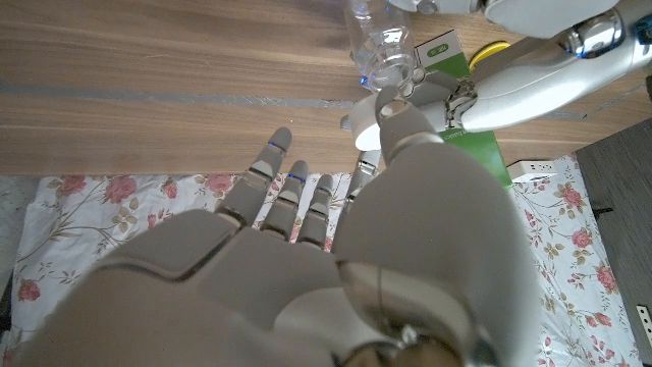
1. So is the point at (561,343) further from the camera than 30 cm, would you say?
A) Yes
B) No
A
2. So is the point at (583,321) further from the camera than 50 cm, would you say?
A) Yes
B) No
A
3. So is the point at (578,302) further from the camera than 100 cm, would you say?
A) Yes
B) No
B
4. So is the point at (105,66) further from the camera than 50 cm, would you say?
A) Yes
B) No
B
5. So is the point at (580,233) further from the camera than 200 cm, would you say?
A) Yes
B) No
B
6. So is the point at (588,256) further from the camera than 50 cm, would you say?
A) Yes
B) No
A
